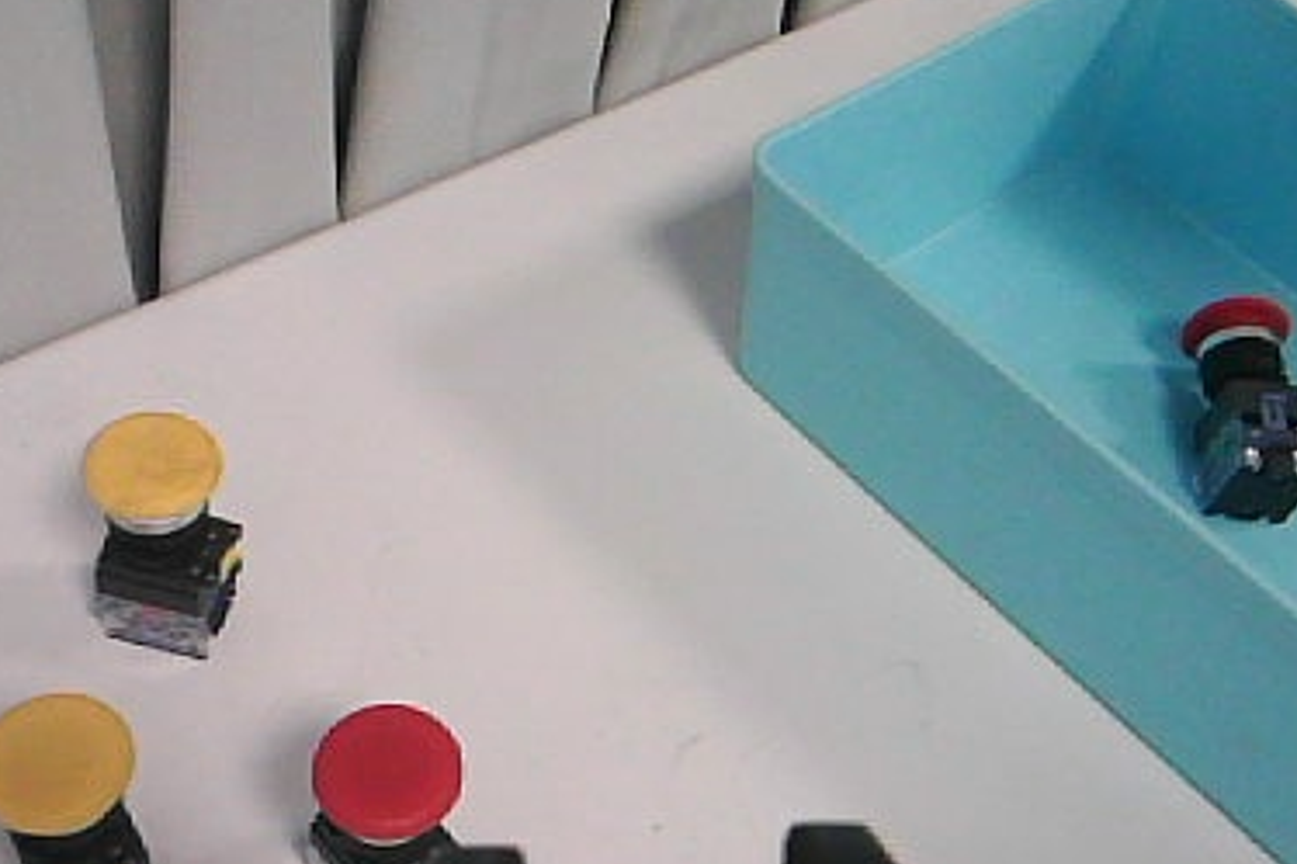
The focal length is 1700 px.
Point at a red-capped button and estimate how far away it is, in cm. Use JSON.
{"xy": [386, 761], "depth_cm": 43.8}
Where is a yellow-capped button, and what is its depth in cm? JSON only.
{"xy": [53, 761], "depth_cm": 42.5}
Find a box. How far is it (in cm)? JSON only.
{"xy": [1101, 206], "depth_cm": 72.0}
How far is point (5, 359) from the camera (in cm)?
59.3
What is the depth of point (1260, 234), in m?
0.707
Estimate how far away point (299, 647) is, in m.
0.543
